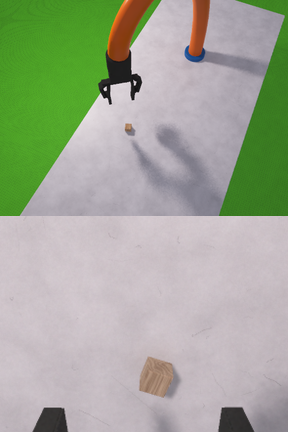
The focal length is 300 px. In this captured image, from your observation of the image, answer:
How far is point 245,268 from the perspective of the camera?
235mm

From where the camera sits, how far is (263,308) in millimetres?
249

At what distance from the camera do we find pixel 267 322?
25.5 cm

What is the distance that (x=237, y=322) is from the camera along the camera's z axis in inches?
10.04

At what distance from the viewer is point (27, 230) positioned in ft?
0.744

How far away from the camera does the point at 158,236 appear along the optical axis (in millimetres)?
226

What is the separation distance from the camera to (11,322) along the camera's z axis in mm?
262

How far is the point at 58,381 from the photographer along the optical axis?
0.289m

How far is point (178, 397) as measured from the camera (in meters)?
0.293
